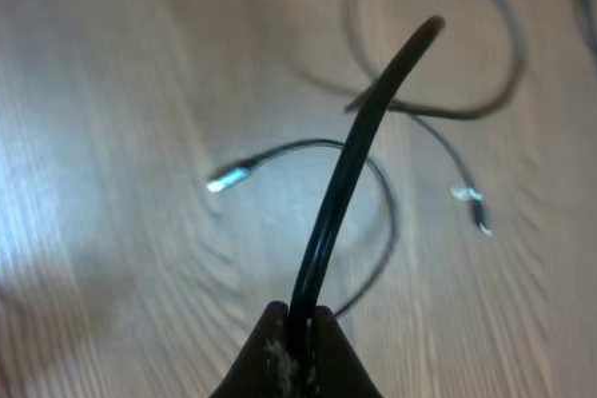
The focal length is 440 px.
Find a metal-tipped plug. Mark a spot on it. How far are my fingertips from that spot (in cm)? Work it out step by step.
Where the fingertips would meet: pixel (301, 327), depth ~ 9.5 cm
Metal-tipped plug: pixel (234, 171), depth ~ 34.7 cm
Ahead = object depth - fingertip depth = 34.7 - 9.5 = 25.2 cm
Right of the fingertips ~ -5.6 cm
Down from the fingertips ~ -3.5 cm
Distance = sqrt(ahead**2 + right**2 + down**2) = sqrt(25.2**2 + (-5.6)**2 + (-3.5)**2) = 26.1 cm
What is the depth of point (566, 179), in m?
0.402
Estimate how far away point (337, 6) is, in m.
0.340
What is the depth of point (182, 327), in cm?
36.1
